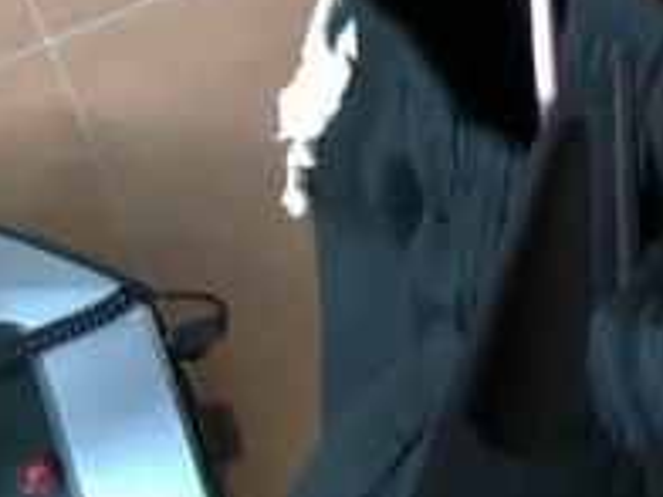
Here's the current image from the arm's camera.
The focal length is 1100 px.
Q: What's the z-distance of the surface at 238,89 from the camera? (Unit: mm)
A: 1276
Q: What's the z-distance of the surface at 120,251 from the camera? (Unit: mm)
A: 1260
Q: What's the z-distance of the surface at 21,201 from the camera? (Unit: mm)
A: 1282
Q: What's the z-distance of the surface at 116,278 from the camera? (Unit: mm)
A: 1048
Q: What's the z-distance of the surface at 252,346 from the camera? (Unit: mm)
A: 1226
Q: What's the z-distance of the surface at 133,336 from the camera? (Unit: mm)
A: 1034
